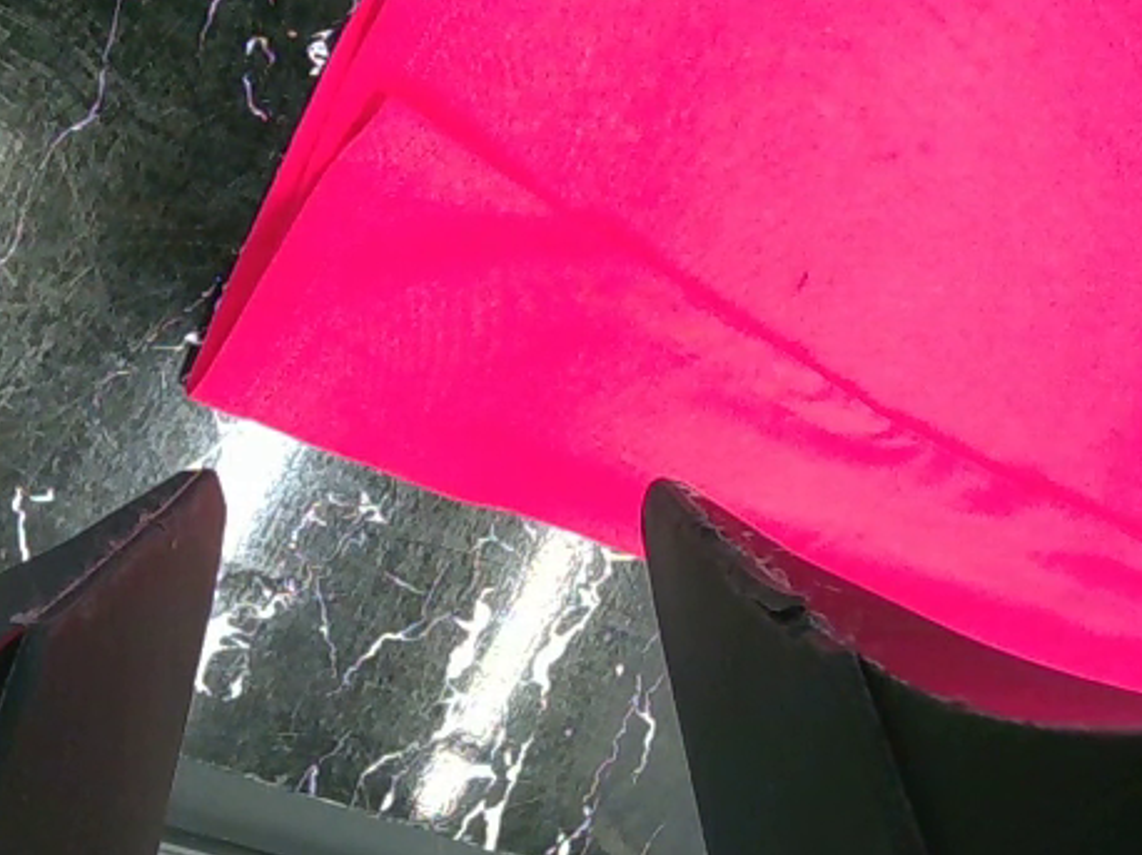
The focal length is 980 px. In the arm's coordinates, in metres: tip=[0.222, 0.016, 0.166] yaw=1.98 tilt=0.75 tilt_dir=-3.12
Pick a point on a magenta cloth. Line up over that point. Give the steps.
Magenta cloth: at (766, 148)
Where the gripper would land: (269, 348)
Error right in the picture ≈ 0.174 m
Error up in the picture ≈ 0.063 m
Picture right, in the arm's axes = (cos(yaw), sin(yaw)) = (cos(1.98), sin(1.98)) = (-0.398, 0.917)
Picture up, in the arm's axes = (-sin(yaw), cos(yaw)) = (-0.917, -0.398)
Move = error right × picture right + error up × picture up = 0.174 × (-0.398, 0.917) + 0.063 × (-0.917, -0.398) = (-0.127, 0.134) m
Target = tip + move = (0.222, 0.016) + (-0.127, 0.134) = (0.095, 0.150) m
Length of the move = √((-0.127)² + 0.134²) = 0.185 m
Lined up before moving (within 0.02 m)? 0.185 ≥ 0.02, so no
